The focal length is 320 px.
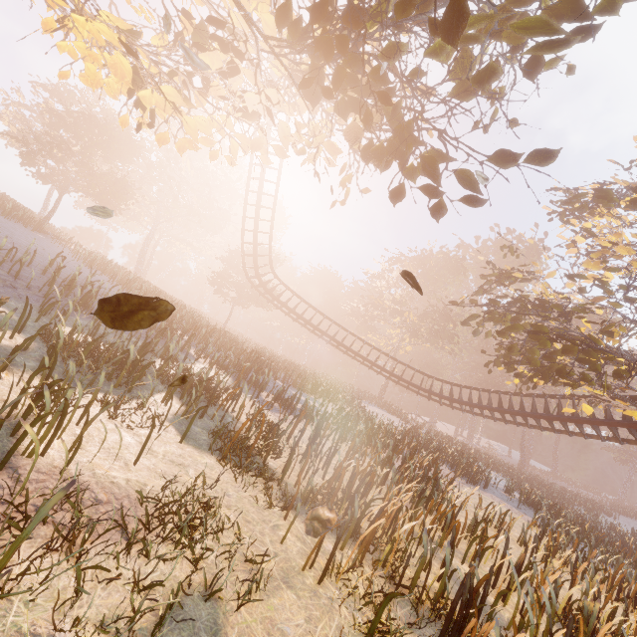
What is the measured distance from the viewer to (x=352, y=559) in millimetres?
5645

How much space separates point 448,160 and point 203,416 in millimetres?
7717

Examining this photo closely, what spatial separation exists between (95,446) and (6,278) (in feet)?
27.3

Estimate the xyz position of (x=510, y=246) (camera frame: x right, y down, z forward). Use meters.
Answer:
(10.29, -3.88, 17.11)

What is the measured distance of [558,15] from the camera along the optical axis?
3973 millimetres

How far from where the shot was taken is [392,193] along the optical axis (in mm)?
4844

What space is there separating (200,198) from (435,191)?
3875 centimetres

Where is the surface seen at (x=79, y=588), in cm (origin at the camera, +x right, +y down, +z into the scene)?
(-199, 225, 265)

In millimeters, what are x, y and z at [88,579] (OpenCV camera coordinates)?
(-2194, 2488, 3033)

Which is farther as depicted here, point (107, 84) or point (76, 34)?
point (107, 84)

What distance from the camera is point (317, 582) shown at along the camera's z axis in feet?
15.2

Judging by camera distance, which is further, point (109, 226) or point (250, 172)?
point (109, 226)

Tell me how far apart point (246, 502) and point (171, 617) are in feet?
8.78

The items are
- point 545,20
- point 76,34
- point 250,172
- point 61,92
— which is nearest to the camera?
point 545,20

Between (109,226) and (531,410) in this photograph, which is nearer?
(531,410)

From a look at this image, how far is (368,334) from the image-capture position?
52.1 m

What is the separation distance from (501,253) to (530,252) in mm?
5530

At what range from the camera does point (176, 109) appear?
19.6 ft

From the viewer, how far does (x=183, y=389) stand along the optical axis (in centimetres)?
855

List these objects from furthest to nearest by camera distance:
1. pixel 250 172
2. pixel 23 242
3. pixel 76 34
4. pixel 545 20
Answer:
pixel 250 172 → pixel 23 242 → pixel 76 34 → pixel 545 20

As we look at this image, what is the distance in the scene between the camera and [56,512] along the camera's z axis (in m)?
3.51

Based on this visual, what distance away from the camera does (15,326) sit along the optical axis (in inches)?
261

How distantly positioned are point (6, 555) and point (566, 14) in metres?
7.81
